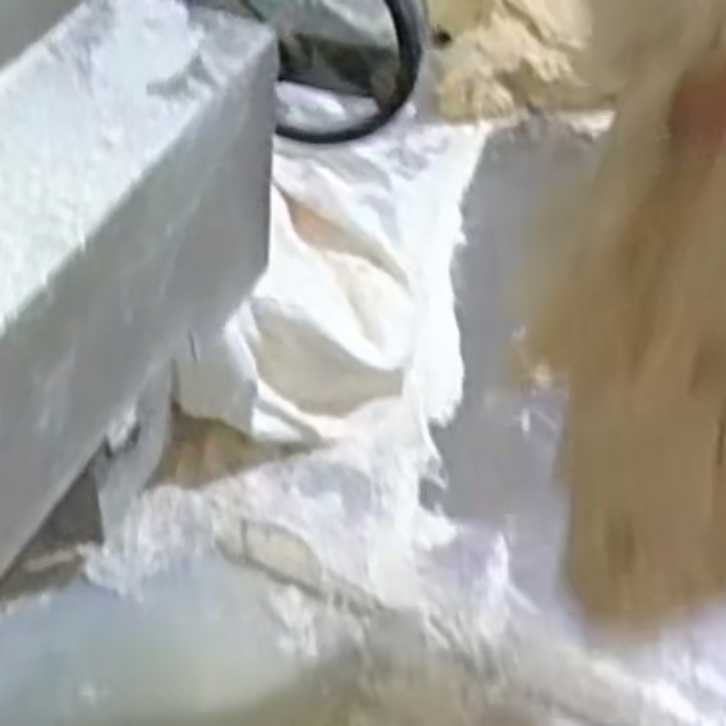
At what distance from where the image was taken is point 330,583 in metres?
0.75

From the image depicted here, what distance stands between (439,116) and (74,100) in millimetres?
700

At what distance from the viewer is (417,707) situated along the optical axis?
709 millimetres

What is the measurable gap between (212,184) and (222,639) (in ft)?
1.18

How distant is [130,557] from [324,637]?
0.13m

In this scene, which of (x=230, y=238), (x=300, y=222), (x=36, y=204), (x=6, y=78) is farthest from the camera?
(x=300, y=222)

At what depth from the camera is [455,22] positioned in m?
1.16

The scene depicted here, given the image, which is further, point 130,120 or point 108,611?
point 108,611

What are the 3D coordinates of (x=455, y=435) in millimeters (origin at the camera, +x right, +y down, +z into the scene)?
(64, 50, 850)

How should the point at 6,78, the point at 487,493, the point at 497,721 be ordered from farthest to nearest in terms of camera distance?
1. the point at 487,493
2. the point at 497,721
3. the point at 6,78

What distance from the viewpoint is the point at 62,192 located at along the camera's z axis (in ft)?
1.28

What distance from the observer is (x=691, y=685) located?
2.375 feet

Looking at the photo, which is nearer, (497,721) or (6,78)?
(6,78)

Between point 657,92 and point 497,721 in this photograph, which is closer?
point 657,92

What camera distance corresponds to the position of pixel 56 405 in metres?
0.40

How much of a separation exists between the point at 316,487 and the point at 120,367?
1.206 ft

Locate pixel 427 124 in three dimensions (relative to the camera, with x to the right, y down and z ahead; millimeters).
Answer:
(58, -214, 1080)

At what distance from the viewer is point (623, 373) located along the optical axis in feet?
1.59

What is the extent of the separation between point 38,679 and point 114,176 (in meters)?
0.40

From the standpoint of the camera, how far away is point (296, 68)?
50.9cm

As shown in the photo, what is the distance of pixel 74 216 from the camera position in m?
0.38

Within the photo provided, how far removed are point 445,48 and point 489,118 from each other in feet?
0.31

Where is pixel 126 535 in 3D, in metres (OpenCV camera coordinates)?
(-0.148, 0.108, 0.757)
